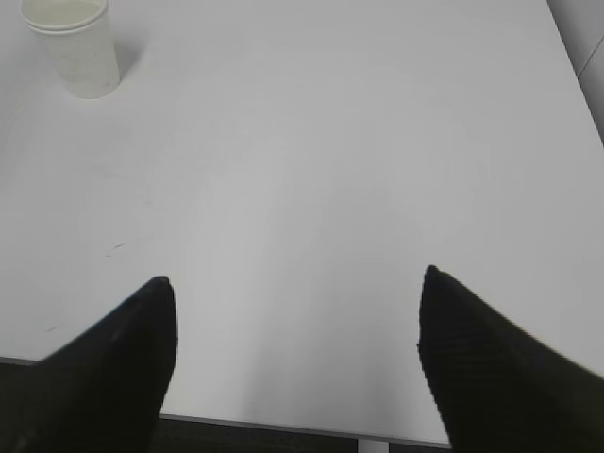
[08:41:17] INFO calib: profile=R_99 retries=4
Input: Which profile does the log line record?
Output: R_99
Input: Looking at this photo, what's the depth of pixel column 49, row 210? Roughly is fine.
Output: 15 inches
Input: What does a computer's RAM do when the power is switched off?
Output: It normally loses the data it was holding.
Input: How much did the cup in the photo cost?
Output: Can't tell from the photo.
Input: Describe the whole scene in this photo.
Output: A mostly empty white tabletop fills the view, with a pale cup standing near the upper left corner. Two dark gripper fingers reach in from the bottom edge. The area beyond the table's near edge is dark.
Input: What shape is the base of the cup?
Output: Round
